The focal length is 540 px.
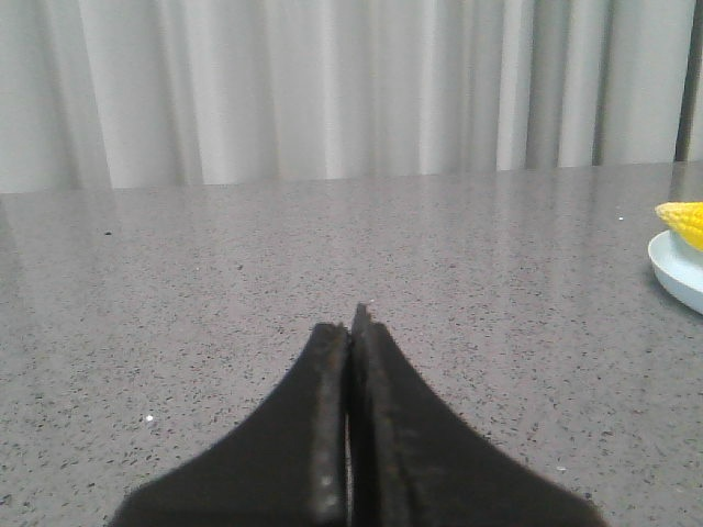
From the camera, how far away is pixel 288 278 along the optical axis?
1.394 feet

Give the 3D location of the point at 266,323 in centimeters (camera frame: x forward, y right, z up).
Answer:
(35.7, -5.7, -5.6)

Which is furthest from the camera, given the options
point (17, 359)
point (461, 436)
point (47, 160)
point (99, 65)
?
point (47, 160)

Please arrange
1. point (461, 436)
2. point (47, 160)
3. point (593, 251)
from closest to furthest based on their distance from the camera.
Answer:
point (461, 436)
point (593, 251)
point (47, 160)

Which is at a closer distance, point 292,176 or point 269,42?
point 269,42

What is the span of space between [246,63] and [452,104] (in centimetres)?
27.9

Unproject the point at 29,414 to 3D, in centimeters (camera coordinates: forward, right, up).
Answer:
(27.8, -16.6, -9.0)

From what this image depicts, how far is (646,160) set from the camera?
757 mm

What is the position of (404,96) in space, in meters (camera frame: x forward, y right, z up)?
(0.731, 0.071, 0.194)

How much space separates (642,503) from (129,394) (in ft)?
0.81

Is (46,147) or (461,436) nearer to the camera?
(461,436)

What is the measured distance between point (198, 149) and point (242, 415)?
0.55 metres

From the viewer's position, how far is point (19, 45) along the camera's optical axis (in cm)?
69.8

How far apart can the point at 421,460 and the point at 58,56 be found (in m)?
0.81

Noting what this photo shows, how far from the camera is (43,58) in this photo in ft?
2.35

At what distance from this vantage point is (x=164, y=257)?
485 millimetres

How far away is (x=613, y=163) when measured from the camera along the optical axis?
0.78m

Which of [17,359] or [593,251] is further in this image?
[593,251]

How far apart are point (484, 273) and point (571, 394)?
0.504 ft

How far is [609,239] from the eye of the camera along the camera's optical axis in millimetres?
473

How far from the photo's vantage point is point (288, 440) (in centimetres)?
7.2

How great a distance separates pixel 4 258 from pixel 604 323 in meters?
0.51

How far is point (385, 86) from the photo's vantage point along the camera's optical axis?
730 mm
